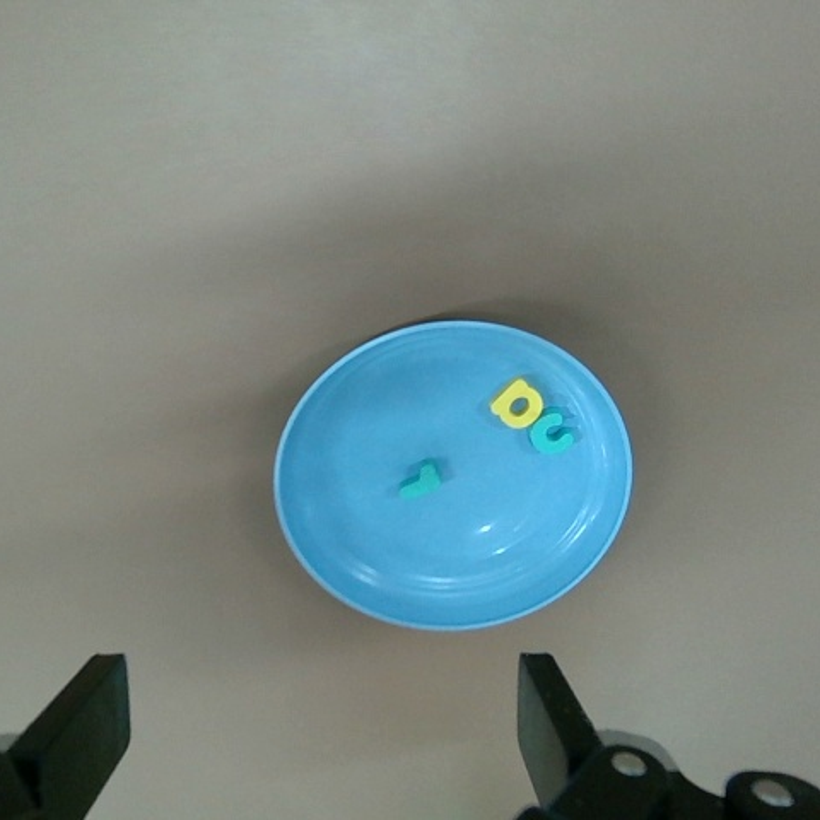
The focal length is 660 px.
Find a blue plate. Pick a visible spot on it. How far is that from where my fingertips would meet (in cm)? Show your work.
Where the fingertips would meet: pixel (325, 667), depth ~ 16.4 cm
Blue plate: pixel (424, 511), depth ~ 39.6 cm
Forward = object depth - fingertip depth = 39.6 - 16.4 = 23.2 cm
Right of the fingertips ~ 4.4 cm
Down from the fingertips ~ -0.6 cm
Distance = sqrt(forward**2 + right**2 + down**2) = sqrt(23.2**2 + 4.4**2 + (-0.6)**2) = 23.6 cm
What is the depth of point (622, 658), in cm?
45.0
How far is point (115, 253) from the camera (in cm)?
34.2
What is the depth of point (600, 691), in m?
0.46
